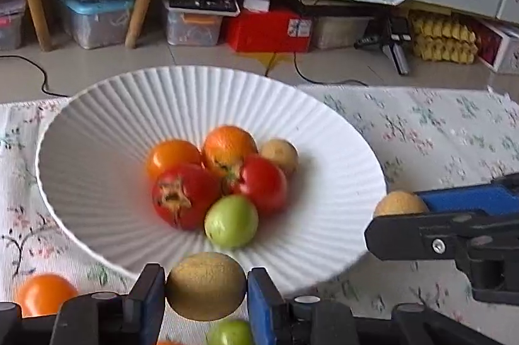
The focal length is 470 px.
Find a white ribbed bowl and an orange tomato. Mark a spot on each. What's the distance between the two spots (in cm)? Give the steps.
White ribbed bowl: at (94, 148), depth: about 28.5 cm
Orange tomato: at (168, 154), depth: about 28.2 cm
Difference across the image: about 4.6 cm
Depth difference = 28.5 - 28.2 = 0.3 cm
Total distance = sqrt(difference across the image^2 + depth difference^2) = sqrt(4.6^2 + 0.3^2) = 4.6 cm
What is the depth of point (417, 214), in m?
0.16
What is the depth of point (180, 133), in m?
0.32
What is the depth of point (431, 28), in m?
1.36
